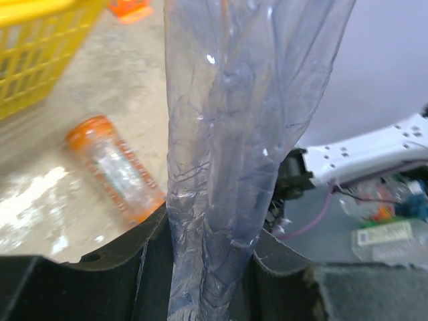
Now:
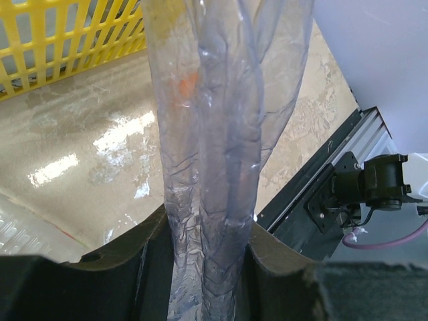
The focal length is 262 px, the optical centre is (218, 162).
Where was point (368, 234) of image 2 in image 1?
[292, 223]
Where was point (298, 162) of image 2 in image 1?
hidden
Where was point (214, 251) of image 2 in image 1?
moved
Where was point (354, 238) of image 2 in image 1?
[282, 230]
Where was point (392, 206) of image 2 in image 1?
[296, 193]
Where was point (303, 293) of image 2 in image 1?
on the gripper
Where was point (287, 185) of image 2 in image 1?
hidden
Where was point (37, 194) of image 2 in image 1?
out of view
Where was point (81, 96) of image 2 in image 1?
out of view
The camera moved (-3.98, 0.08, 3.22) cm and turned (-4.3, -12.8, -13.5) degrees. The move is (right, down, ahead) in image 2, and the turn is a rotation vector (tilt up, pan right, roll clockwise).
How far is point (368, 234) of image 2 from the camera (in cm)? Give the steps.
Match in image 1: (292, 223)
Lens distortion: small
With the camera's turn undone = (292, 223) rotated by (4.3, 12.8, 13.5) degrees = (342, 231)
Parallax in x = 342 - 368 = -26 px
Pixels from centre = 342 - 218 = 124 px
Depth = (focal length * move right - pixels from centre * move ahead) / parallax = (262 * (-3.98) - 124 * 3.22) / (-26) = (-1042.76 - 399.28) / (-26) = -1442.04 / (-26) = 55.5 cm
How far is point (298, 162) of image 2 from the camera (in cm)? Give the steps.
Match in image 1: hidden, so can't triangulate
Depth by eye ~ 49.4 cm
